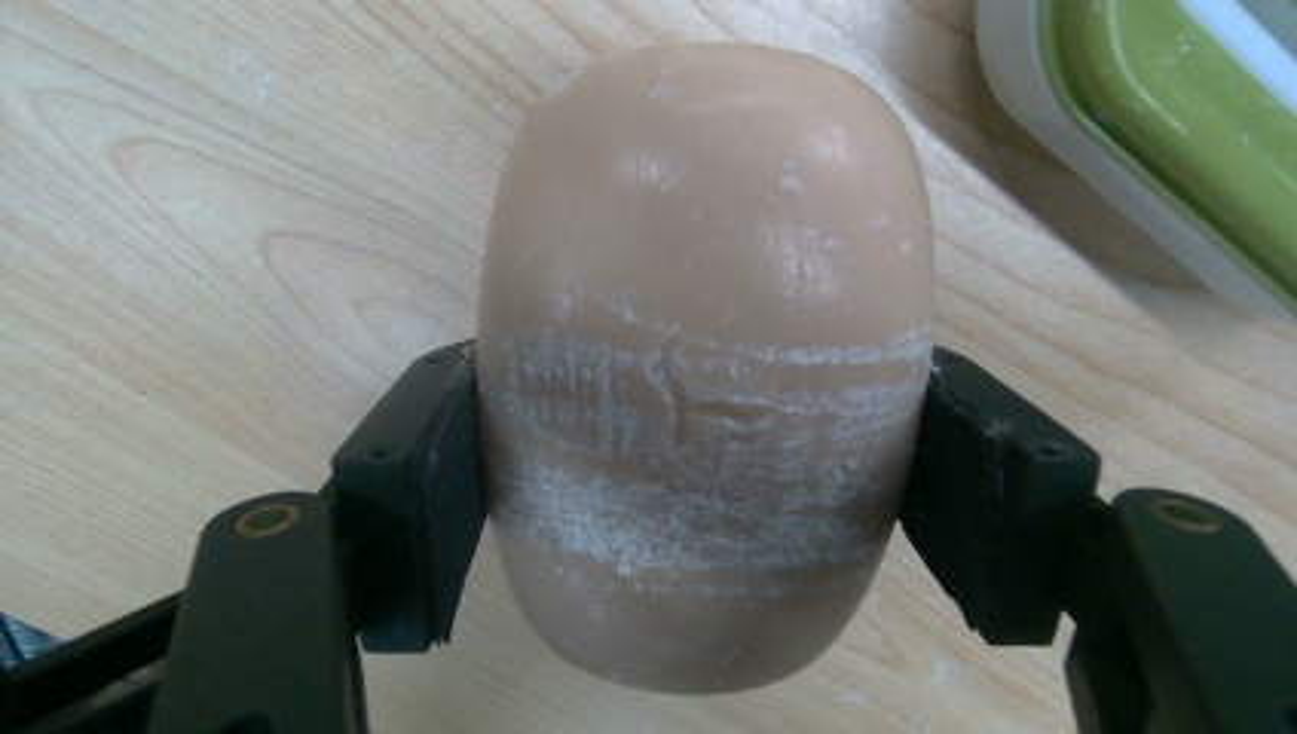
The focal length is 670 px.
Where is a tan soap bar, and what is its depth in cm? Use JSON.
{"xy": [705, 344], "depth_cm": 6.8}
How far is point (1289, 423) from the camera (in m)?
0.14
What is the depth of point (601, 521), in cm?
7.7
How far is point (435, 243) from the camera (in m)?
0.13
